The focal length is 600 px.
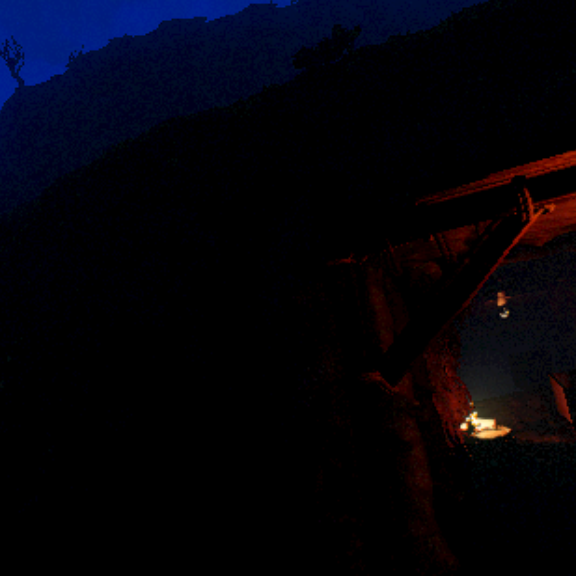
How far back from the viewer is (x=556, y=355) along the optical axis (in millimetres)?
27921

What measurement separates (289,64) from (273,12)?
6.06 meters

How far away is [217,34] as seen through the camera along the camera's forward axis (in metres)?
35.9

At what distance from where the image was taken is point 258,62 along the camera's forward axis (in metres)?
34.2

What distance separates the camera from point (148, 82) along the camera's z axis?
110 feet

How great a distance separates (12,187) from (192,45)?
13.9 m

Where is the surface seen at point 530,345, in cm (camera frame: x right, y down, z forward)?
(1108, 272, 3112)

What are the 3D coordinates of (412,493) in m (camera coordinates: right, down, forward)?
(1.10, 1.90, 5.88)

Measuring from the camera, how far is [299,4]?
39.1 meters

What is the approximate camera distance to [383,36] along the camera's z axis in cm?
3772

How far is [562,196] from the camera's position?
4.38 meters

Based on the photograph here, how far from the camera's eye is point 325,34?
3689 centimetres

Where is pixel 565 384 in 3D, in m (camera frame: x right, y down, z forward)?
(4.92, 1.77, 12.17)

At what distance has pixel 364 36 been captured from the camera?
37365 millimetres
